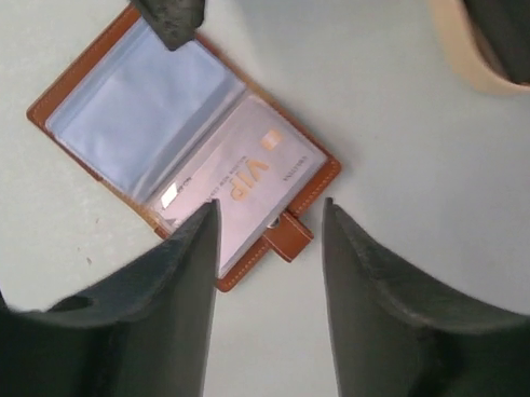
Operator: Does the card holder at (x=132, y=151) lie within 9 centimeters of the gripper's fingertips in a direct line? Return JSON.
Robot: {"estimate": false}
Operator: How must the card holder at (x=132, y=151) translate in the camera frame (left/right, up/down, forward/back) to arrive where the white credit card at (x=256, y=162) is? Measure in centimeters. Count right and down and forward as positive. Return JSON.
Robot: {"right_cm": 7.4, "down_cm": 0.6, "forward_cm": -0.9}
